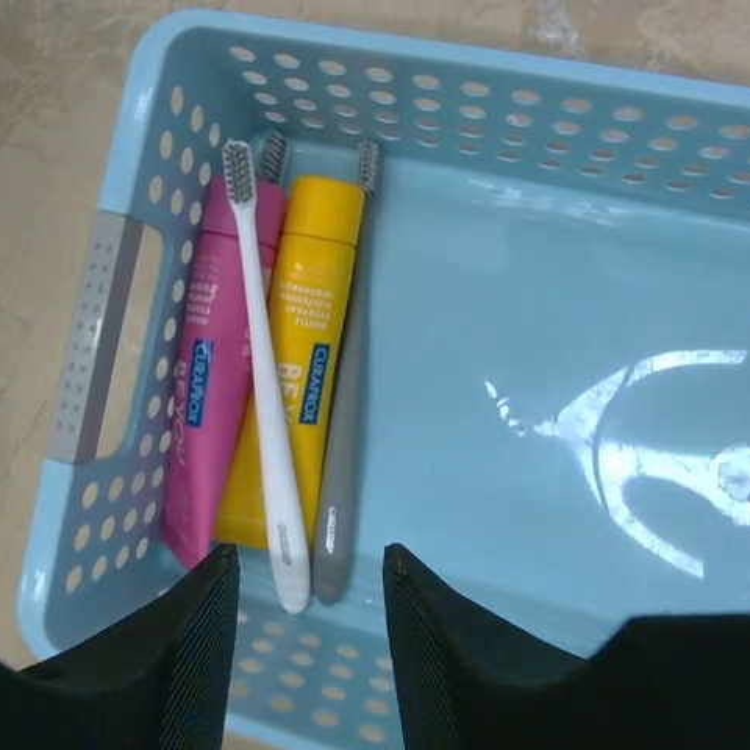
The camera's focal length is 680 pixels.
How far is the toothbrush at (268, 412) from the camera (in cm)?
25.7
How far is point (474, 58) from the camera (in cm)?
18.8
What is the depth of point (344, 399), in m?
0.270
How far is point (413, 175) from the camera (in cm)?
27.2
